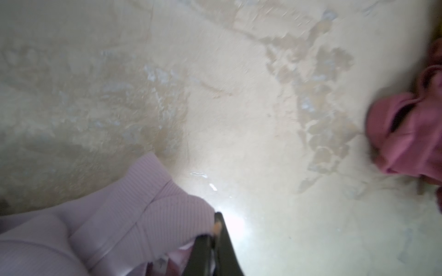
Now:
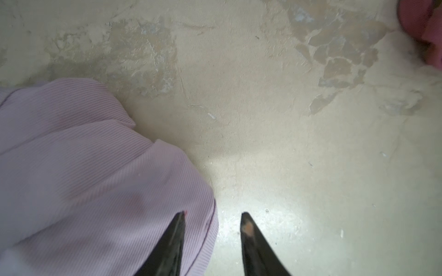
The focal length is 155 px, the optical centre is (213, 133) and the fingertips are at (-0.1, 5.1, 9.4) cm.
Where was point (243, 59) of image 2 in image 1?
[253, 133]
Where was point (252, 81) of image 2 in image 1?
[257, 156]
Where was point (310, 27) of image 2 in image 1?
[311, 117]
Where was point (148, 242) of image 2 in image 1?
out of view
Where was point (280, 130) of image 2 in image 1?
[272, 206]
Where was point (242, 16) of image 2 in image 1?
[260, 91]
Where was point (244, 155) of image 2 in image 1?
[238, 228]
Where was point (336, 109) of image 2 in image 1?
[316, 190]
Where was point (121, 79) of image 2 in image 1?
[110, 129]
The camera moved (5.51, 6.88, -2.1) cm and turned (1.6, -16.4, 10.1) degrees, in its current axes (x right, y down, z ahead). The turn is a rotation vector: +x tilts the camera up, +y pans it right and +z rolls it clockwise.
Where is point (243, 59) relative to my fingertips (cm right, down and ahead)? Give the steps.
In image 1: (253, 133)
Lens distortion: small
Corrected for the turn = (253, 133) rotated by (-1.6, 16.4, -10.1) degrees = (305, 125)
Shift in y = 125 - 59 = 66 px
Pixels from centre = 125 - 133 = -8 px
Depth = (focal length * move down - pixels from centre * move ahead) / shift = (155 * 6.88 - (-8) * (-2.1)) / 66 = (1066.4 - 16.8) / 66 = 1049.6 / 66 = 15.9 cm
Right of the camera ≈ 3.1 cm
Down from the camera ≈ -7.1 cm
Offset = (right, down, depth) - fingertips = (3.1, -7.1, 15.9) - (-0.1, 5.1, 9.4) = (3.2, -12.2, 6.5) cm
If I closed now, would that point be between the fingertips? no
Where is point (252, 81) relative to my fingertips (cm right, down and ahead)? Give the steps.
In image 1: (257, 156)
Lens distortion: small
Corrected for the turn = (257, 156) rotated by (-1.6, 16.4, -10.1) degrees = (315, 150)
Shift in y = 150 - 81 = 69 px
Pixels from centre = 150 - 133 = 17 px
Depth = (focal length * move down - pixels from centre * move ahead) / shift = (155 * 6.88 - 17 * (-2.1)) / 69 = (1066.4 - (-35.7)) / 69 = 1102.1 / 69 = 16.0 cm
Right of the camera ≈ 4.1 cm
Down from the camera ≈ -5.1 cm
Offset = (right, down, depth) - fingertips = (4.1, -5.1, 16.0) - (-0.1, 5.1, 9.4) = (4.2, -10.2, 6.6) cm
If I closed now, would that point be between the fingertips? no
